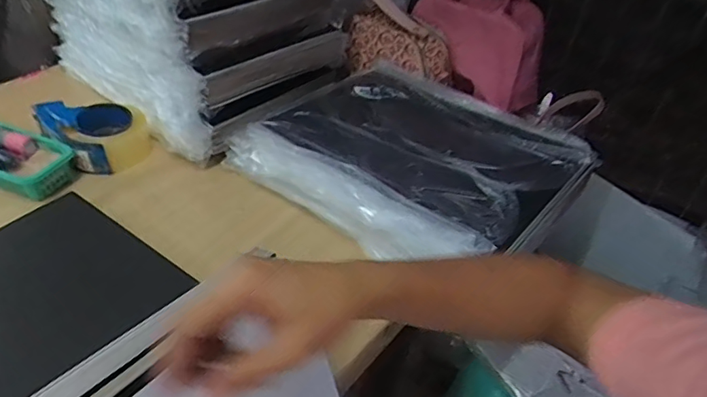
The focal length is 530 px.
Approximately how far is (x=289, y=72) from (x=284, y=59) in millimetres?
24

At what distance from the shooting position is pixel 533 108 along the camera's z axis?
1017mm

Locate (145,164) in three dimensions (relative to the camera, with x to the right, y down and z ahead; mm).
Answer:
(-327, -53, 829)

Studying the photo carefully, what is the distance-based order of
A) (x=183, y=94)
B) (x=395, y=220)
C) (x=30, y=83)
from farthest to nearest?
(x=30, y=83)
(x=183, y=94)
(x=395, y=220)

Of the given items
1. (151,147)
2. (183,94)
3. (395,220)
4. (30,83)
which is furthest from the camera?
(30,83)

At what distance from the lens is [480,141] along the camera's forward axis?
0.751 m

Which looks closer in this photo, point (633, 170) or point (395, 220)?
point (395, 220)

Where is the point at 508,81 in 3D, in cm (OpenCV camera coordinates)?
(26.8, -20.1, 90.7)

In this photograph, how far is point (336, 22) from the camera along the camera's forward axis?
87.4 centimetres

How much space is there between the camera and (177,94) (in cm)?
74.1

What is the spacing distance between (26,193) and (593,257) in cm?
98.7

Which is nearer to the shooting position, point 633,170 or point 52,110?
point 52,110

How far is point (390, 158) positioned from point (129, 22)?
0.404 meters

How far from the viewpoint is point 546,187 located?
677mm

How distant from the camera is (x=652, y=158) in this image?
100.9 centimetres

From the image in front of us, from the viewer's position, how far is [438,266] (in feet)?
1.242

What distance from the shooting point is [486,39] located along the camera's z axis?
2.900ft

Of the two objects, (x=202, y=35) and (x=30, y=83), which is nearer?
(x=202, y=35)

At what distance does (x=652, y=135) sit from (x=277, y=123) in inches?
29.75

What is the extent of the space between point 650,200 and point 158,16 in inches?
36.46

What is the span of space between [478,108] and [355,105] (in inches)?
7.50

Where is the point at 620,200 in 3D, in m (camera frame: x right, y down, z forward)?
(0.521, 0.005, 1.027)

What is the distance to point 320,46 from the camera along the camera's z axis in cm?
88.1
